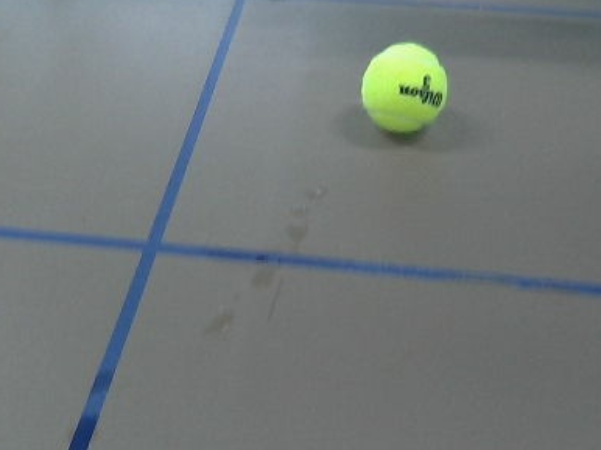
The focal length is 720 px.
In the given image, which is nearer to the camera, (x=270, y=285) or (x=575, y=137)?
(x=270, y=285)

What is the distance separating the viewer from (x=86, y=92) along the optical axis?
660 mm

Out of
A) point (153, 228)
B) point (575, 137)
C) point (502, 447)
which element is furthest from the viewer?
point (575, 137)

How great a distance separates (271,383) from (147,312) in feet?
0.32

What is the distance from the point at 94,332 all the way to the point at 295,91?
31.4cm

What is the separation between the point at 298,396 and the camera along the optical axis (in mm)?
421

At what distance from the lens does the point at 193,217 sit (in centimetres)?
53.6

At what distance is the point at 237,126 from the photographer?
2.046 feet

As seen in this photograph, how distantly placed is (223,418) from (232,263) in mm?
125

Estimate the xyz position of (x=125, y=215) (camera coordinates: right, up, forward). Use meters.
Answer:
(-0.131, 0.007, 0.536)

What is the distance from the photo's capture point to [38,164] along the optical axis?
22.81 inches

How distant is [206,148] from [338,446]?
0.957ft

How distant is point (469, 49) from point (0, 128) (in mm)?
451

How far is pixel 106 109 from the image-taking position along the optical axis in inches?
25.18

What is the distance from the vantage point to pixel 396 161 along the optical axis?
0.59 metres

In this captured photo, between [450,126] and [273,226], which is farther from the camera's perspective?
[450,126]

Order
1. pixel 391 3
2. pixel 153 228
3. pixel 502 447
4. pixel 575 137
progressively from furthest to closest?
pixel 391 3 → pixel 575 137 → pixel 153 228 → pixel 502 447

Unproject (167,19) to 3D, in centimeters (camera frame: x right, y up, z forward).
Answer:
(-14.1, 21.7, 76.6)

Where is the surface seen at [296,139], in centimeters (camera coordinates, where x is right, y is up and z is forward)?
(-0.3, 7.2, 61.2)

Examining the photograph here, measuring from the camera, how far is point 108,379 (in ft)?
1.40

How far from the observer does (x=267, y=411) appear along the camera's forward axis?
41.3cm

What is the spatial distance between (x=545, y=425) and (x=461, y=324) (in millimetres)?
82

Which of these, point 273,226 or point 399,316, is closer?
point 399,316
